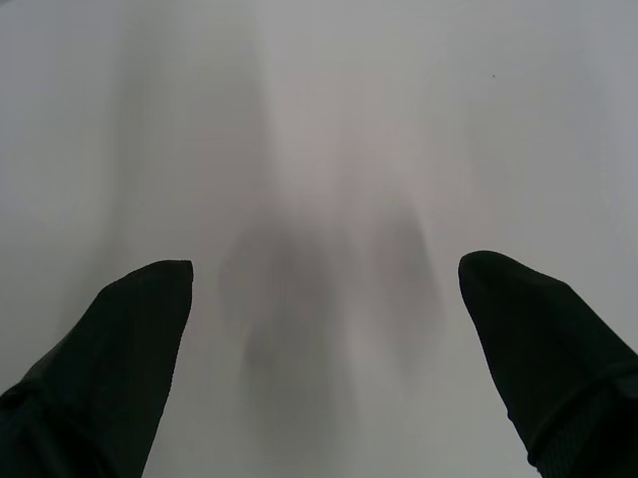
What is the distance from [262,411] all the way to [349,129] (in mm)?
104

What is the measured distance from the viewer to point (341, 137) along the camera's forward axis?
15.2 cm

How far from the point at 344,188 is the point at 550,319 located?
3.51 inches

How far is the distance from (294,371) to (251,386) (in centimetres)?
1.3

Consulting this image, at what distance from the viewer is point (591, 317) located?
65 mm

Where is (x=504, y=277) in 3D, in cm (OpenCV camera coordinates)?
(3.7, 0.8, 8.1)

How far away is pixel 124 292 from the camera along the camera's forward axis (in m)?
0.07

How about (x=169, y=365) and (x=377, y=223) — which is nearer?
(x=169, y=365)

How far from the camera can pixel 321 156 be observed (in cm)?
14.8

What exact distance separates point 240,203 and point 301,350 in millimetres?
53

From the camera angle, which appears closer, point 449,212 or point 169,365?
point 169,365

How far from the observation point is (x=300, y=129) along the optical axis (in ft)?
0.50

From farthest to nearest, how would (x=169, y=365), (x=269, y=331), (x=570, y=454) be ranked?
(x=269, y=331), (x=169, y=365), (x=570, y=454)

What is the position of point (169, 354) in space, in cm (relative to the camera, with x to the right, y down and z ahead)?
(-3.1, 2.4, 8.3)

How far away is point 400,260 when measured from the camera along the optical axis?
0.14m

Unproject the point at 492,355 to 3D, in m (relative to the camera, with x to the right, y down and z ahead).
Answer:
(0.037, 0.025, 0.085)

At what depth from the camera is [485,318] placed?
0.09 meters

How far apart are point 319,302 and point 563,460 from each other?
0.08 m

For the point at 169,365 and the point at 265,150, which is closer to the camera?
the point at 169,365

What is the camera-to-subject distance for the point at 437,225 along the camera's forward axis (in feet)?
0.47

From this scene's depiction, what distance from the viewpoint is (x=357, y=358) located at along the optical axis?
12.5cm

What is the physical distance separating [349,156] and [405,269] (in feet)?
0.15

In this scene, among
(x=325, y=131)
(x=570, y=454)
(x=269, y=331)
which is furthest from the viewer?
(x=325, y=131)
